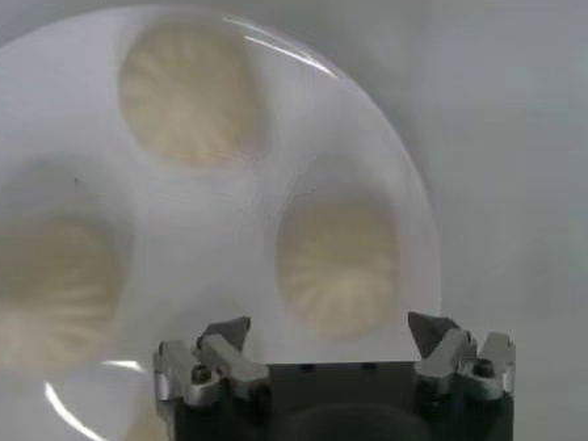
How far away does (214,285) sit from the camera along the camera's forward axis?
0.909 feet

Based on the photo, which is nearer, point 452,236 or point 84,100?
point 84,100

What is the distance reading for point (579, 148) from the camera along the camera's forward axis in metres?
0.333

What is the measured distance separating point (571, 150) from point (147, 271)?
0.328 meters

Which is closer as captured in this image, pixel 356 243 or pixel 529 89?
pixel 356 243

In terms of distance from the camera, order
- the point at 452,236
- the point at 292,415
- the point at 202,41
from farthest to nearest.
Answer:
the point at 452,236
the point at 202,41
the point at 292,415

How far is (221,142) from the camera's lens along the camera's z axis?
0.256 m

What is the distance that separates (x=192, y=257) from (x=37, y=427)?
0.423 feet

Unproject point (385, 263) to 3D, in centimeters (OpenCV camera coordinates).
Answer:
(6.2, 2.9, 28.9)

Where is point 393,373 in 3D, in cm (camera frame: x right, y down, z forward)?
(3.7, 5.7, 15.8)

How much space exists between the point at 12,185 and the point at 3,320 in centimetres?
7.6

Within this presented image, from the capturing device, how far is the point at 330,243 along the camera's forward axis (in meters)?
0.288

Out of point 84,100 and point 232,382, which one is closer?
point 232,382

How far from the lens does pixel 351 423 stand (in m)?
0.129

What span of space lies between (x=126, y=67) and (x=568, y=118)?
0.323 m

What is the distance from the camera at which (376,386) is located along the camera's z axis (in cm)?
15.0

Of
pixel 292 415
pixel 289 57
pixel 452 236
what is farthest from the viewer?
pixel 452 236

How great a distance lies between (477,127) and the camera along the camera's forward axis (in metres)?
0.319

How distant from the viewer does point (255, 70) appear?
0.878ft

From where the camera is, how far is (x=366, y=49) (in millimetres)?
307

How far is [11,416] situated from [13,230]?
0.345ft

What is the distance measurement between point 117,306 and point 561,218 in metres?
0.326

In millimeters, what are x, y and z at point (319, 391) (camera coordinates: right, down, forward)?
(9, 60, 148)
